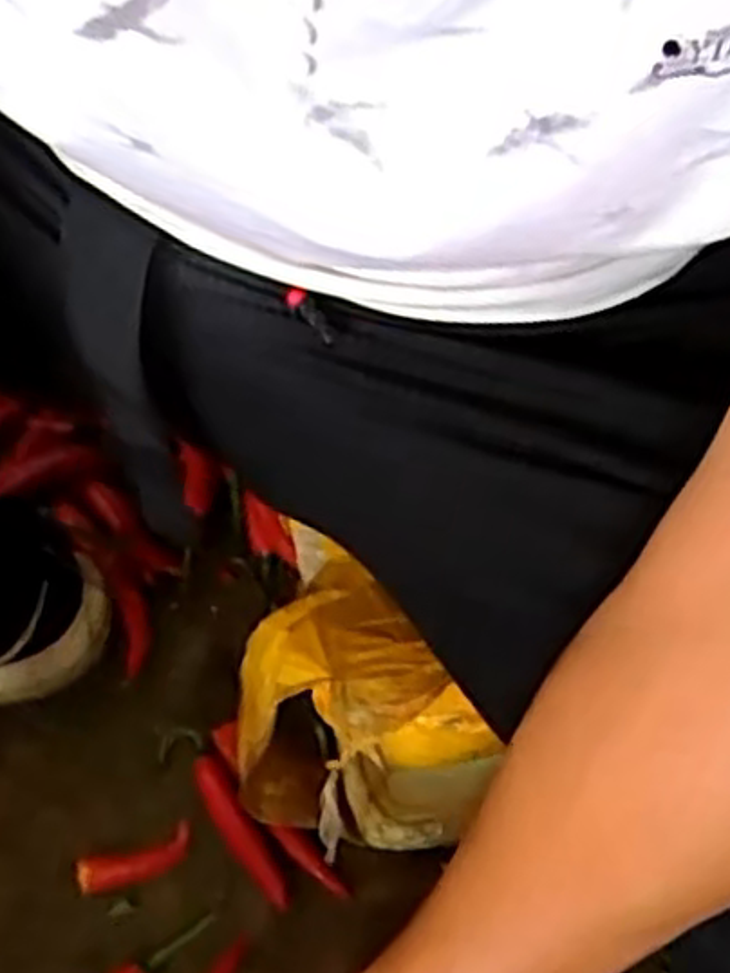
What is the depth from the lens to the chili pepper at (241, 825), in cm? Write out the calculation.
Edge pixels: (197, 756), (285, 909)
True span across the view ≈ 8.9 cm
Span in the image = √((285 - 197)² + (909 - 756)²) = 177 px
Focal length ≈ 1160 px
Distance = focal length · true span / span in the image = 1160 · 8.9 / 177 = 58.3 cm
